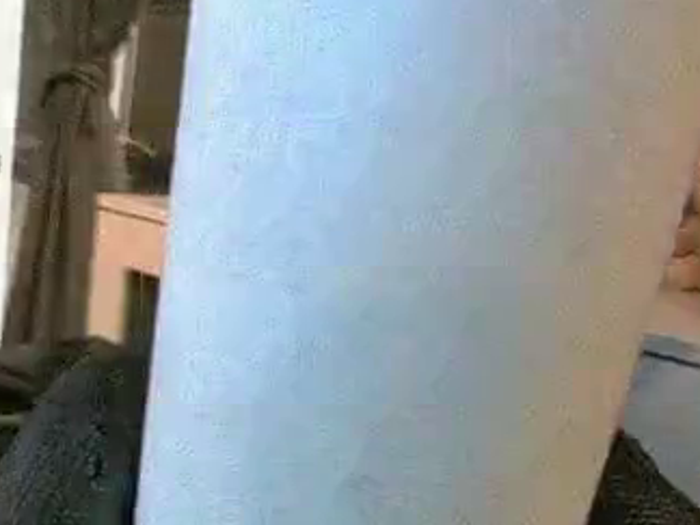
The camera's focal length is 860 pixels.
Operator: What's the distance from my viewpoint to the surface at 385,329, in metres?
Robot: Maybe 0.063 metres.
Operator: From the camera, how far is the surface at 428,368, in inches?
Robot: Estimated at 2.5 inches.
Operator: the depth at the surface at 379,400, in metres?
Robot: Roughly 0.063 metres.
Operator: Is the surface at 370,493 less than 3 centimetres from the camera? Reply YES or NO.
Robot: NO.
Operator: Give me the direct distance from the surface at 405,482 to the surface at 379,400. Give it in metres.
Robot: ~0.007 metres
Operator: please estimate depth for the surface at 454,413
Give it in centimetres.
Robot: 6.4 centimetres, roughly.
